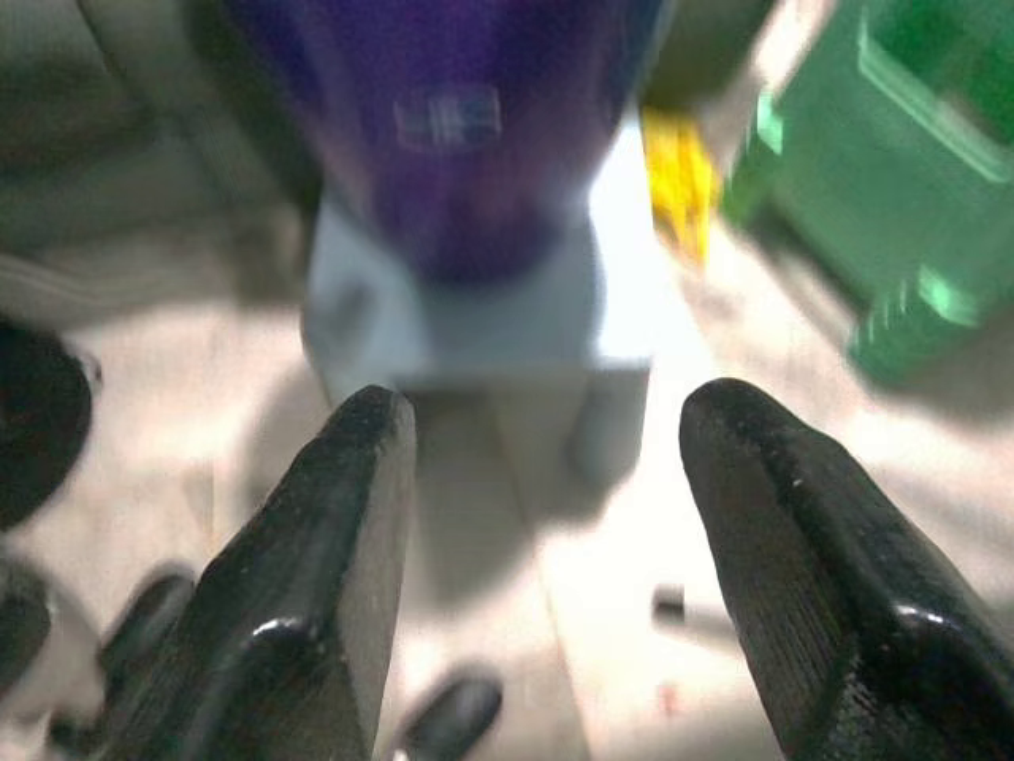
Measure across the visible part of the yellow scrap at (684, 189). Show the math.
True size: about 21.1 cm
Edge pixels: (676, 116), (694, 265)
Apparent size = sqrt((694 - 676)^2 + (265 - 116)^2) = 150 px
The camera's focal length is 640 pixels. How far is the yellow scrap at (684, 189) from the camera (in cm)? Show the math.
Depth = focal length * true size / apparent size = 640 * 21.1 / 150 = 90.0 cm
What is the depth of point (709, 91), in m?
0.844
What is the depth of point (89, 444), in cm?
79.4
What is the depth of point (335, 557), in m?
0.061
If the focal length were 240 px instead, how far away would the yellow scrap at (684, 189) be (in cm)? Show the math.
Depth = focal length * true size / apparent size = 240 * 21.1 / 150 = 33.8 cm
